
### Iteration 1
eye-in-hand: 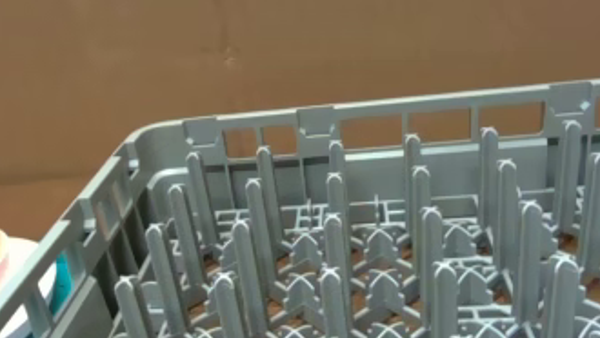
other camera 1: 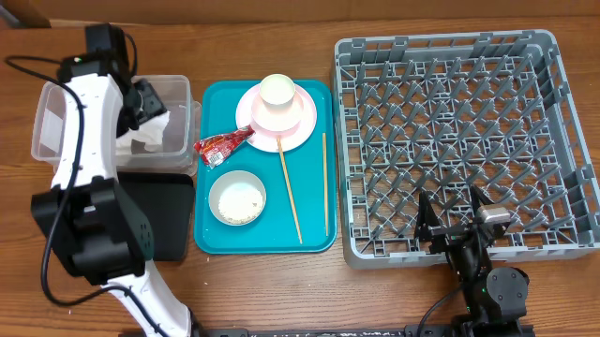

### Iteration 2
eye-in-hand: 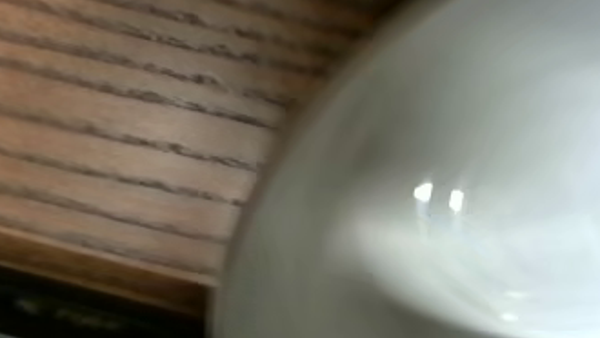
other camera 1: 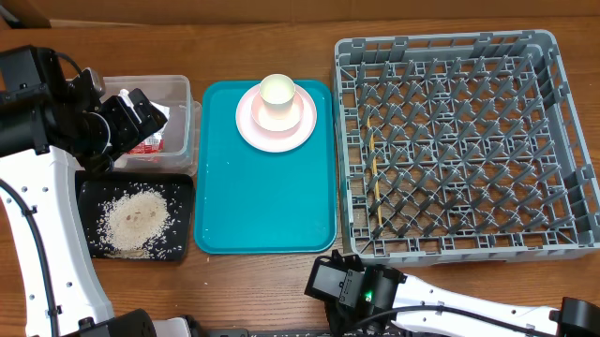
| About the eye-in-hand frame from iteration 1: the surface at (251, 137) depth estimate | 49.4 cm |
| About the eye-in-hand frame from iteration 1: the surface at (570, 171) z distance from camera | 44.1 cm |
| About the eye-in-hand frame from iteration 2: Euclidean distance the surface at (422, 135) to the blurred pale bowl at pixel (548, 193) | 2.7 cm |
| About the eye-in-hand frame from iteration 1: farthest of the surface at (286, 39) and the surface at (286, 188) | the surface at (286, 39) |
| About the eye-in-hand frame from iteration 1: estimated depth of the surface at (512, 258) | 39.1 cm |
